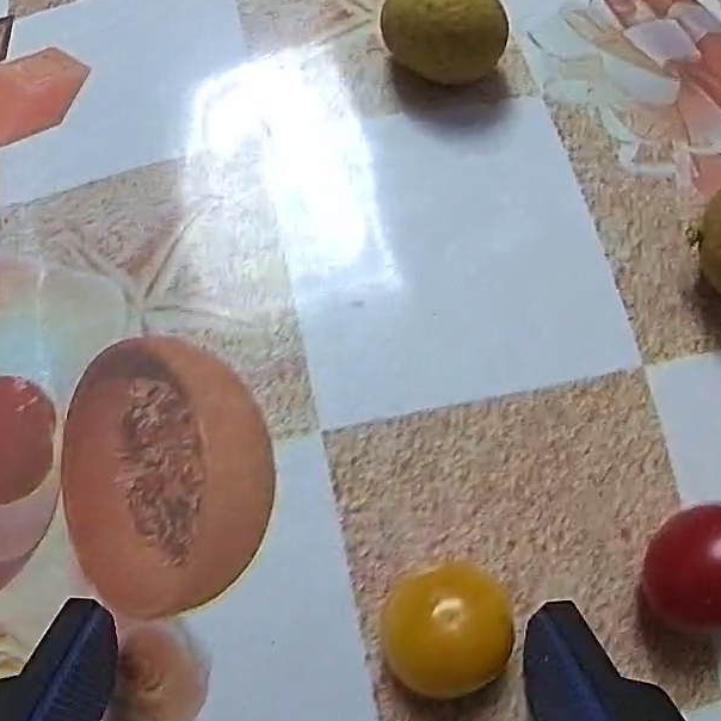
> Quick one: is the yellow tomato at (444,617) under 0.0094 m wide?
no
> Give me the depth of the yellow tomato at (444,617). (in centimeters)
10.7 cm
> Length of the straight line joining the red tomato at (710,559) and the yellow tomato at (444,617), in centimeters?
4.4 cm
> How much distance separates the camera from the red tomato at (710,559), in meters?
0.104 m
